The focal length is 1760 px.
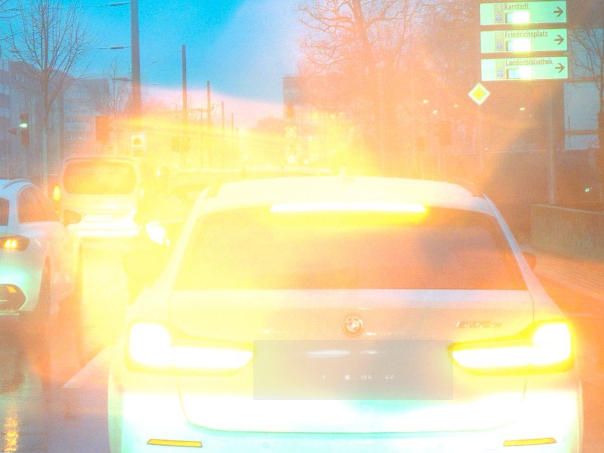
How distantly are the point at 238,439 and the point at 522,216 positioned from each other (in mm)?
1258

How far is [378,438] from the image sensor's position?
6.12 metres

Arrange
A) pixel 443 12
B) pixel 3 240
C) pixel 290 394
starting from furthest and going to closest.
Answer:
pixel 443 12 → pixel 3 240 → pixel 290 394

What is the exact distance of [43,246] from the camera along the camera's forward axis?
16.1m

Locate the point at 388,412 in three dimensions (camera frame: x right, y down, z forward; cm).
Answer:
(30, 64, 613)

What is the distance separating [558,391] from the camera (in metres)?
6.14

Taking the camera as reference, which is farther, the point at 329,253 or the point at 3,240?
the point at 3,240

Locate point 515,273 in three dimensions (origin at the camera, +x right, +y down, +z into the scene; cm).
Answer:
(75, 16, 617)

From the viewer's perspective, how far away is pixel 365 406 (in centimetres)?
614

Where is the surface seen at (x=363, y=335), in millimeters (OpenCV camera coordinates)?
(212, 377, 6122)

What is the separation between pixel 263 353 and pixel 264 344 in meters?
0.04

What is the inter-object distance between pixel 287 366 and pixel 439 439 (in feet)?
1.92

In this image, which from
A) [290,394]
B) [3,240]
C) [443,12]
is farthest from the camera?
[443,12]

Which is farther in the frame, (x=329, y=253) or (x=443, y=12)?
(x=443, y=12)

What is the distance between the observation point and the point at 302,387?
6.12m

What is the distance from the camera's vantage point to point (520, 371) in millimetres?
6185

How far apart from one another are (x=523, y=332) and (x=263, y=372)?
36.2 inches

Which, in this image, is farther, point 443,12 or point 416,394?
point 443,12

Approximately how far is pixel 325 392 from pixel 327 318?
257mm

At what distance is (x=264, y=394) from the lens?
614 centimetres

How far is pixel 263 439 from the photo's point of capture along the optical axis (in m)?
6.15

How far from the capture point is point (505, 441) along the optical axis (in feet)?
20.1

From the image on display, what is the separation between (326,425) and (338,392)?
0.40 ft
